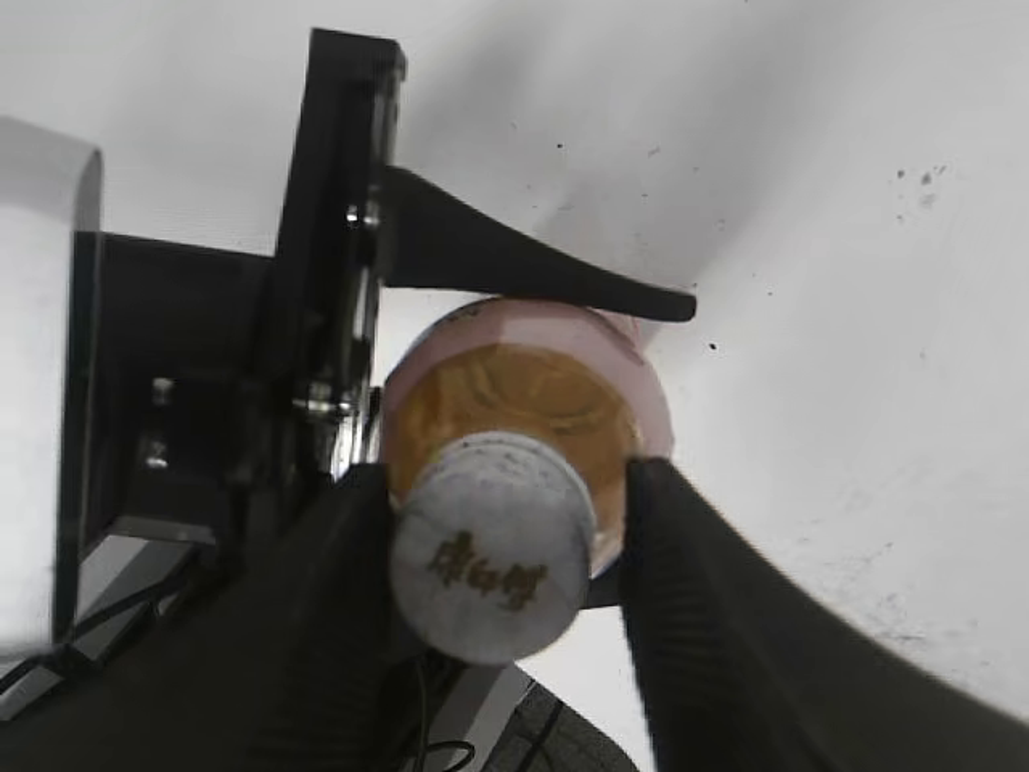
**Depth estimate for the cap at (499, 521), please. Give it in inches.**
4.2 in

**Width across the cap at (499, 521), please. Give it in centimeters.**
2.7 cm

